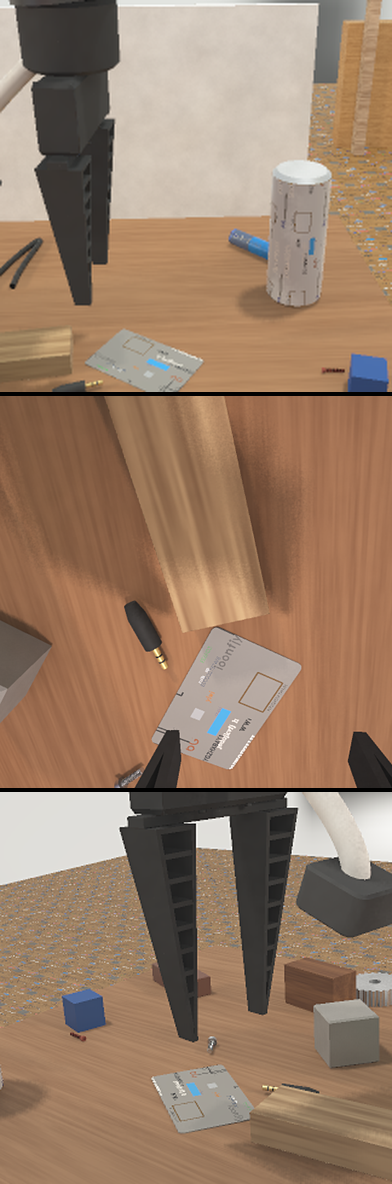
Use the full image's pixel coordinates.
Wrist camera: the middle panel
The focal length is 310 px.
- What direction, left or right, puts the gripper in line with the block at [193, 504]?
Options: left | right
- left
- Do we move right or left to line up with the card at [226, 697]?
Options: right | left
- left
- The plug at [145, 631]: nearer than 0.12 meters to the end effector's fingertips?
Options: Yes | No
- Yes
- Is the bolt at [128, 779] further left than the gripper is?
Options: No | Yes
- Yes
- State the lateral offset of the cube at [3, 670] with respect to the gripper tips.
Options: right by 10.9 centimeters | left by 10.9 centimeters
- left by 10.9 centimeters
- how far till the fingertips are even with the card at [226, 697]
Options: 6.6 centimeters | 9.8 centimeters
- 6.6 centimeters
